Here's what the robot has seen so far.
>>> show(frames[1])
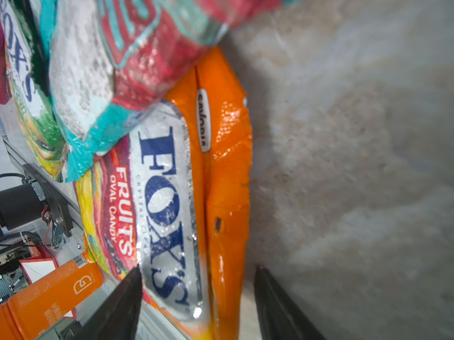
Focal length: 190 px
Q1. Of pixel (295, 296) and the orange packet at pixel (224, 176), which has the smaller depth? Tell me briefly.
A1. The orange packet at pixel (224, 176), I think.

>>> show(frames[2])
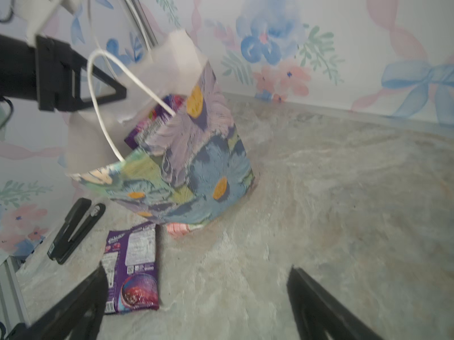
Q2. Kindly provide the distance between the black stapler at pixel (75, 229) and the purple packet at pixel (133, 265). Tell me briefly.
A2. Around 8.3 inches, point to point.

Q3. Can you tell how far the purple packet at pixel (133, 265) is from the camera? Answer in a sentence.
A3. It's roughly 13.3 inches from the lens.

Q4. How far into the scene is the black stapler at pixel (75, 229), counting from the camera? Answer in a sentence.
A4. It's 16.5 inches away.

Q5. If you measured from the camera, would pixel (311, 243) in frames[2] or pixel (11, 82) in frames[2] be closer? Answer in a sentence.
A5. Pretty sure it's pixel (11, 82) in frames[2].

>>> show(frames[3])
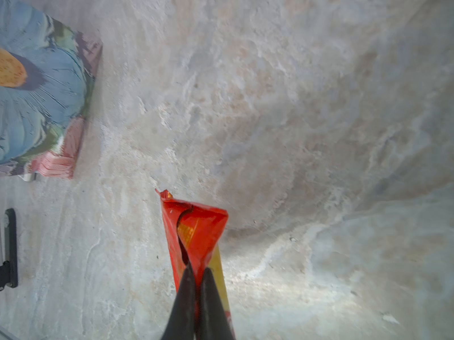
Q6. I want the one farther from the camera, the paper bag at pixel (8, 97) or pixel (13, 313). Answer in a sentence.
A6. Pixel (13, 313) is more distant.

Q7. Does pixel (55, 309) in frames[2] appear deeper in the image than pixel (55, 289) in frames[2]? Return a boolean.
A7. False

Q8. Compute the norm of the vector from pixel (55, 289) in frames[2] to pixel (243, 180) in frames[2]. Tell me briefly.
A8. approx 18.8 inches

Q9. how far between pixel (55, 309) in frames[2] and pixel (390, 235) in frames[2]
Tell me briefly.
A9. approx 15.8 inches

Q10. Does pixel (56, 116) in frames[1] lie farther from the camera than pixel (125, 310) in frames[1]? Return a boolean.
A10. True

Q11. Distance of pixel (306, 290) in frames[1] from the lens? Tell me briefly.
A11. Estimated at 3.5 inches.

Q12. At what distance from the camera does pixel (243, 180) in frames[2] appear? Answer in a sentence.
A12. I'd estimate 13.6 inches.

